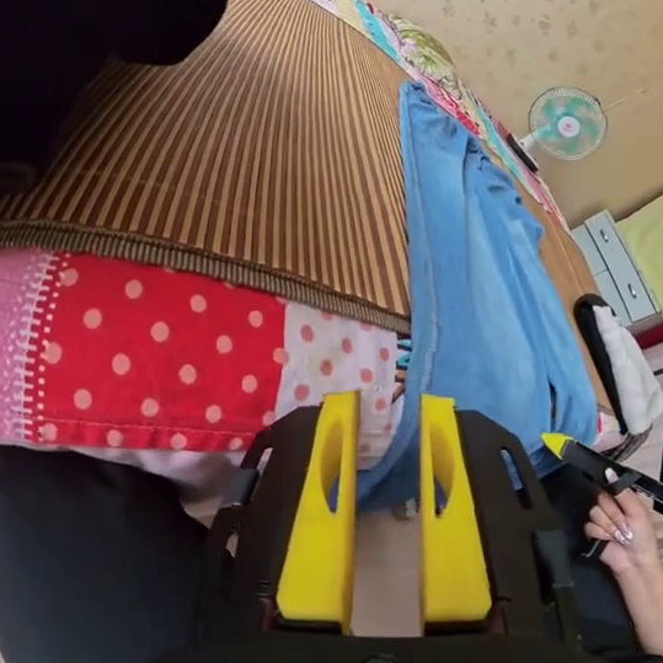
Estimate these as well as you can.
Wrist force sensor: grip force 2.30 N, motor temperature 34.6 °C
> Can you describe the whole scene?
A blue pair of pants lies across a brown striped mat on a bed, with red and white polka-dot fabric along the near edge. A gripper with yellow jaws is in the foreground, and a hand holds another yellow-tipped tool on the right. Behind the bed there are a fan, a patterned wall and a pale set of drawers.
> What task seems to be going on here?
Someone seems to be handling or folding a pair of blue pants on a bed with hand-held grippers.
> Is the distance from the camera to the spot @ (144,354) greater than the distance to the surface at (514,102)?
no
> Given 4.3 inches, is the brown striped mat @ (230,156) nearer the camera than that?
no
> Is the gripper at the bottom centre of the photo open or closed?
It is open, with a gap between its two jaws.
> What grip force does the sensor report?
2.30 N
